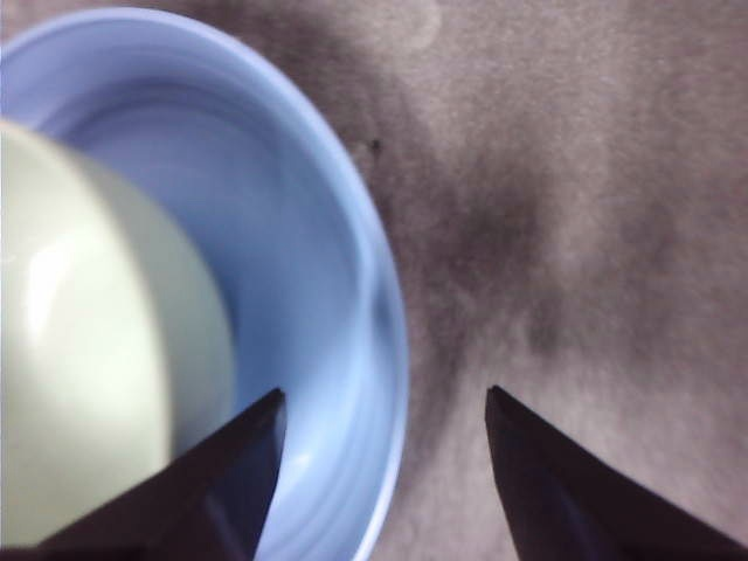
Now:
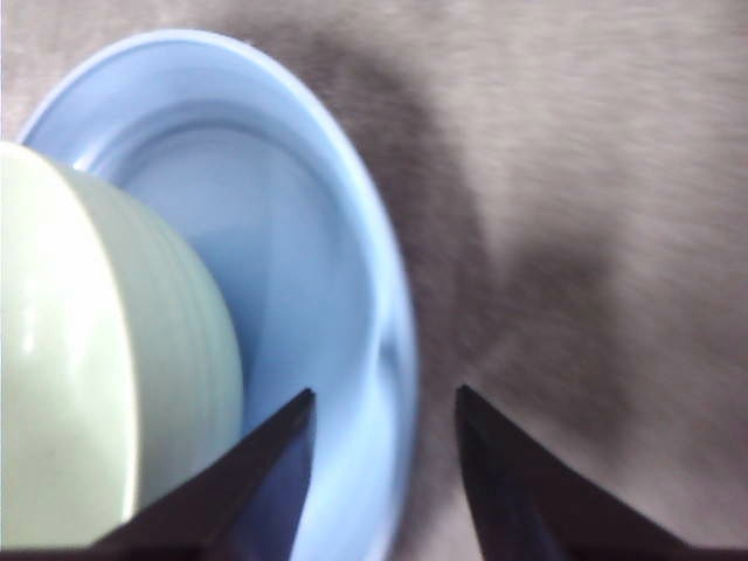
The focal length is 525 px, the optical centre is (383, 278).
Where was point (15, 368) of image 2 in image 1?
out of view
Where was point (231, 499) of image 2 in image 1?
on the gripper
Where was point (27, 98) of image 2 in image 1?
out of view
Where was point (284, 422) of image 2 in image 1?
on the gripper
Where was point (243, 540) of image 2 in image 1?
on the gripper
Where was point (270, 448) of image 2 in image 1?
on the gripper
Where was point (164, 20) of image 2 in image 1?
out of view
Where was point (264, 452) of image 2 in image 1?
on the gripper
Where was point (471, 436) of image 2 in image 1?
on the gripper
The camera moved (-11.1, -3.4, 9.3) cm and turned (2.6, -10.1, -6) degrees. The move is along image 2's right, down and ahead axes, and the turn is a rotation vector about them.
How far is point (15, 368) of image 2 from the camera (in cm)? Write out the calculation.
Same point in image 1: out of view, so can't triangulate
Estimated depth ≈ 18.0 cm
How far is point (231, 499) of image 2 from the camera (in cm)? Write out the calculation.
Same point in image 1: it moves with the camera, so can't triangulate
Estimated depth ≈ 7.7 cm
